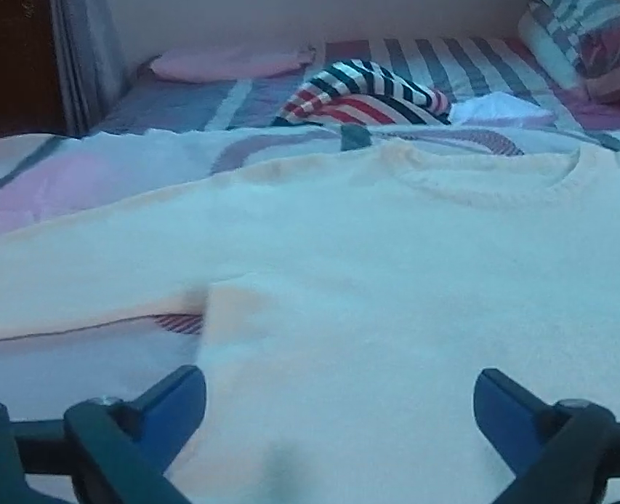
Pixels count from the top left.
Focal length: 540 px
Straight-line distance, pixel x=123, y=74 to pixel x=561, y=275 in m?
approx. 1.895 metres
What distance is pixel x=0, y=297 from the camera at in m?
approx. 0.311 metres
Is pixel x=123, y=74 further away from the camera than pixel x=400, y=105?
yes
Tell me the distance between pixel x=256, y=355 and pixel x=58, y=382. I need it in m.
approx. 0.104 metres
